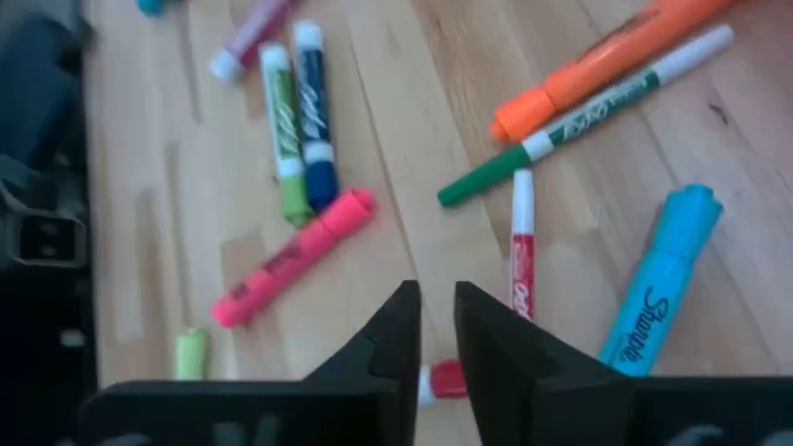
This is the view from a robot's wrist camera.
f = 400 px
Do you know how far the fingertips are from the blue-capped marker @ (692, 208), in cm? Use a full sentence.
Measured at the fingertips, my distance to the blue-capped marker @ (692, 208) is 10.8 centimeters.
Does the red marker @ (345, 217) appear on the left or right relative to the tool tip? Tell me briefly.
The red marker @ (345, 217) lies to the gripper's left.
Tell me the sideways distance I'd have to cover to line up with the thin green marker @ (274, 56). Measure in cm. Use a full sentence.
The off-center distance of the thin green marker @ (274, 56) from the gripper centerline is 9.0 centimeters left.
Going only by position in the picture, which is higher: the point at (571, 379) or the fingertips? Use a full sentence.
In the picture, the fingertips appear higher than the point at (571, 379).
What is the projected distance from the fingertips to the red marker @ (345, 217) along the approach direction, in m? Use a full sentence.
The forward offset of the red marker @ (345, 217) from the gripper's fingertips along the tool axis is 0.107 meters.
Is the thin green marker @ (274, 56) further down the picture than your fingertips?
No.
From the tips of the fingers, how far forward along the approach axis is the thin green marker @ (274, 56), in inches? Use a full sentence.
Measured along the approach axis, the fingertips are short of the thin green marker @ (274, 56) by 7.1 inches.
